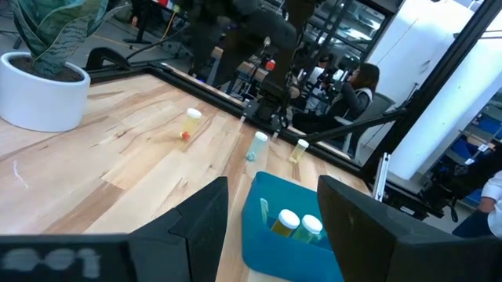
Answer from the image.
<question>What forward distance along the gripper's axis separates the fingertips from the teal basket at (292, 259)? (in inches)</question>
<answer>5.6 inches</answer>
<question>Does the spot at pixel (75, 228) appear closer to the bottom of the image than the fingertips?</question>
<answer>Yes</answer>
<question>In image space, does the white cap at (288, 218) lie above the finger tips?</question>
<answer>No</answer>
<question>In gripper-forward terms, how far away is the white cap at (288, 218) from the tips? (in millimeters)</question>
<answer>171 millimeters</answer>
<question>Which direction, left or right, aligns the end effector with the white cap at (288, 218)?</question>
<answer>Right</answer>
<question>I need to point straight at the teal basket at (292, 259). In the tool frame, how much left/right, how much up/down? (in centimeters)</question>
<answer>Right by 3.6 centimeters, then down by 17.9 centimeters</answer>
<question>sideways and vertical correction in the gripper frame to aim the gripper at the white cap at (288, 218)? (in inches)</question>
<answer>Right by 1.3 inches, then down by 5.6 inches</answer>
